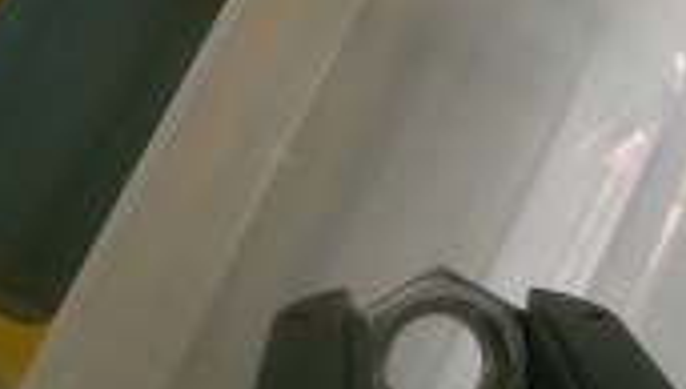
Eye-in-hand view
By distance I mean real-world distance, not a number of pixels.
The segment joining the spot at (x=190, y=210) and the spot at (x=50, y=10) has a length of 49 mm.
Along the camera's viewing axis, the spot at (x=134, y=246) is 167 mm out.
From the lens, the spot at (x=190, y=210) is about 190 mm away.
